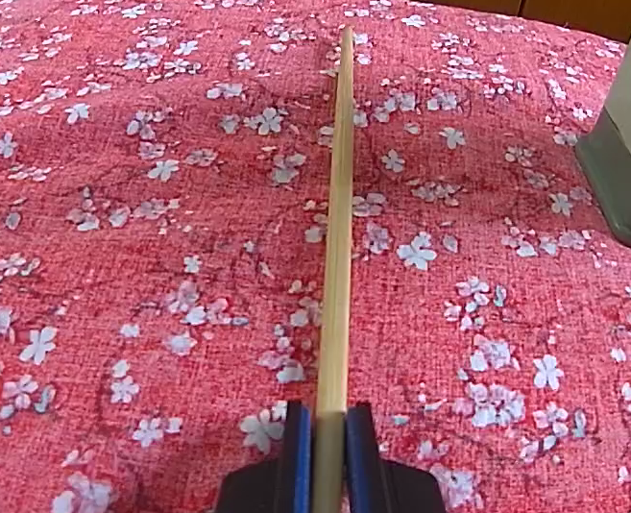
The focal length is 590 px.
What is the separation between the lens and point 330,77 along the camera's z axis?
228 mm

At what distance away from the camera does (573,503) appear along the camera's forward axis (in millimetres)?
122

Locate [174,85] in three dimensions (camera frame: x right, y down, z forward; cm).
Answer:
(-5.4, -6.6, 21.5)

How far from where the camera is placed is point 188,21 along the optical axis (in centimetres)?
25.2

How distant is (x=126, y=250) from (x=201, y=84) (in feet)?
0.282

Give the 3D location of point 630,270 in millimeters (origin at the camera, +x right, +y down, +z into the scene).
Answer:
(103, 4, 174)

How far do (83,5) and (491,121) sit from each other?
203mm

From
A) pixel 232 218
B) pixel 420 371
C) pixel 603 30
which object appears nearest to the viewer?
pixel 420 371

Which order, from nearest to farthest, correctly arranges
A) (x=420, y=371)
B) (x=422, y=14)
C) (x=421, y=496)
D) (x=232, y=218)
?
1. (x=421, y=496)
2. (x=420, y=371)
3. (x=232, y=218)
4. (x=422, y=14)

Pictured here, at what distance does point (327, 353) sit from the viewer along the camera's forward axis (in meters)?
0.133

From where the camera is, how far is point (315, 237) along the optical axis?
0.561 feet

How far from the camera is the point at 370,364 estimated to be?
14.4cm

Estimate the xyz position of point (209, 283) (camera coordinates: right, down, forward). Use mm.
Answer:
(-28, 7, 156)

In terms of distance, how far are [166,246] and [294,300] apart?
0.132ft

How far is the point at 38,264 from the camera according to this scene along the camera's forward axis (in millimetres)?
156

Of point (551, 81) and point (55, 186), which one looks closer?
point (55, 186)

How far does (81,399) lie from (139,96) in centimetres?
12.3

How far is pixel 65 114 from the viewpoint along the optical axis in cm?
19.8

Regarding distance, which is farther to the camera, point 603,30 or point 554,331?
point 603,30

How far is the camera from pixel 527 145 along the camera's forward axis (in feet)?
0.695

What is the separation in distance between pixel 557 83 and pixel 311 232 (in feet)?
0.486

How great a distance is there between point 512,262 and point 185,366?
0.099m

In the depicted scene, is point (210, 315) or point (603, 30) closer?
point (210, 315)
